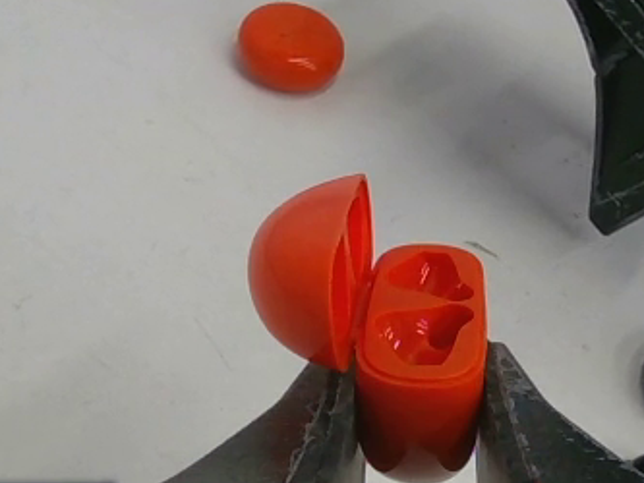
**Question:** Distance of the open red charging case at (x=422, y=335) relative to the spot at (x=118, y=116) in centimeters? Leave out the unit.
**Answer:** 24.0

**Question:** From the spot at (x=169, y=95), how far is the spot at (x=345, y=201) in centimeters? Leave out the unit.
**Answer:** 23.3

**Question:** Straight-line distance, the spot at (x=323, y=228) to the spot at (x=188, y=101) in centimeters? Leave out the unit.
**Answer:** 23.7

**Question:** What distance separates the open red charging case at (x=422, y=335) from the camera in centimeters? Leave out the unit.
**Answer:** 12.5

**Question:** Would you say the spot at (x=118, y=116) or the spot at (x=323, y=228) is farther from the camera?
**Answer:** spot at (x=118, y=116)

